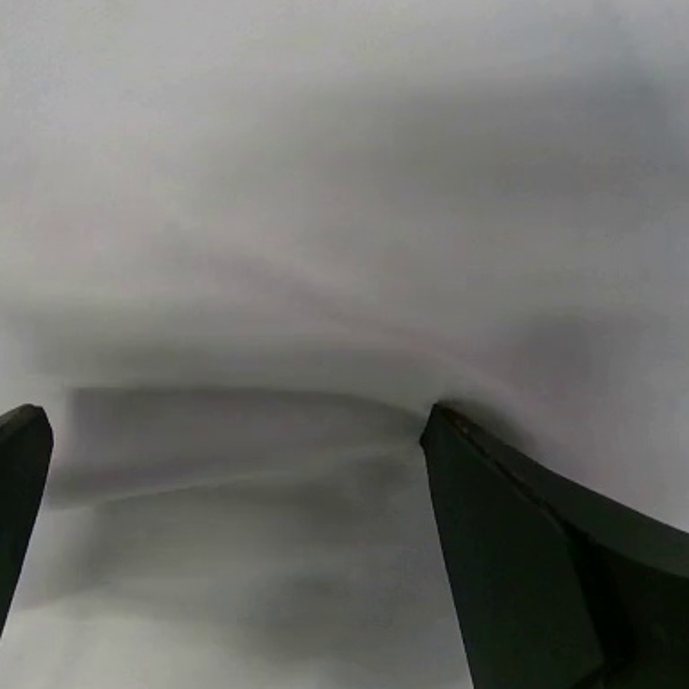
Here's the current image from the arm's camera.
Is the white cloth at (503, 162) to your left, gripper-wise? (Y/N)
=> N.
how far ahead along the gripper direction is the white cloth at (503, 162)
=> 27 millimeters.
